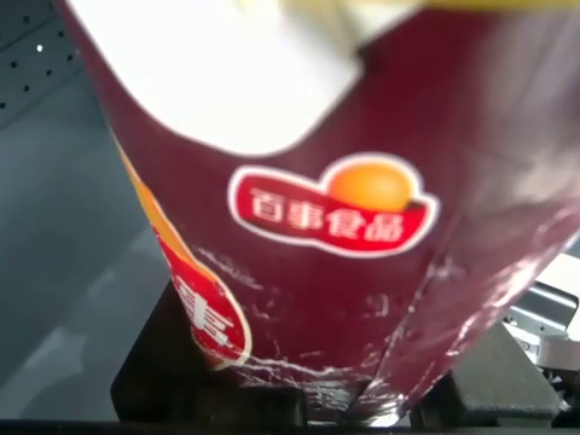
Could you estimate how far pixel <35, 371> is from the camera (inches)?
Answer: 9.1 inches
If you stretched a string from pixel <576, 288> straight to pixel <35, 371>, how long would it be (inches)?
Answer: 21.1 inches
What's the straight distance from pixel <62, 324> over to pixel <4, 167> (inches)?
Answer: 5.5 inches
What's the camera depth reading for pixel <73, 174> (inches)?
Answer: 11.9 inches
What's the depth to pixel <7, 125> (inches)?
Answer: 12.4 inches
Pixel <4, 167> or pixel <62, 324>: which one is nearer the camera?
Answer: pixel <62, 324>
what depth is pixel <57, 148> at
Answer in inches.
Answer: 12.2 inches
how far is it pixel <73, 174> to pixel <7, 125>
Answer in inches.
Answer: 3.1 inches
